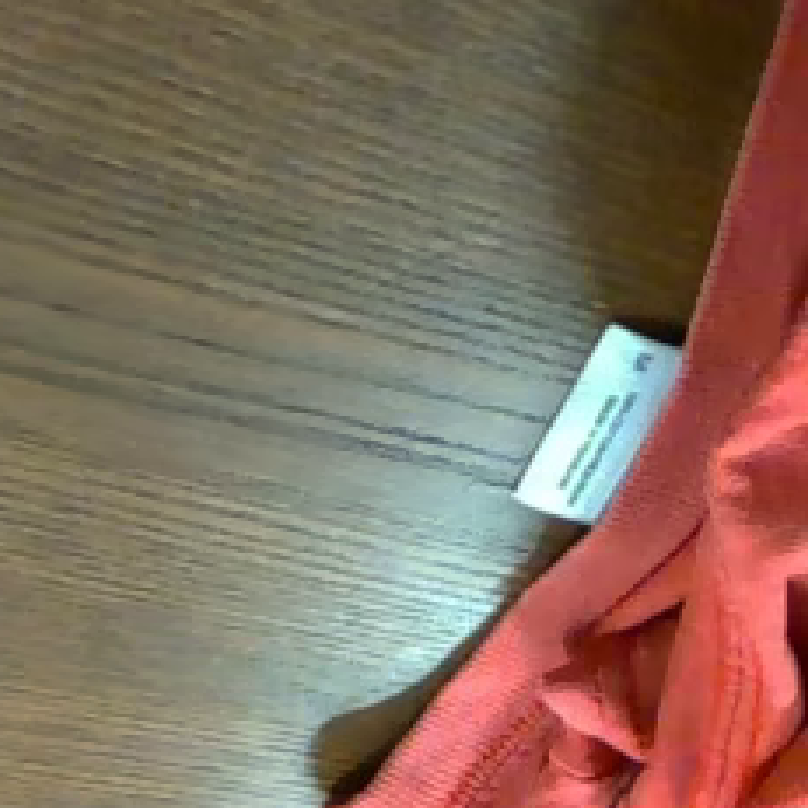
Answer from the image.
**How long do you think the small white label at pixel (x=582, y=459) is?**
3.3 centimetres

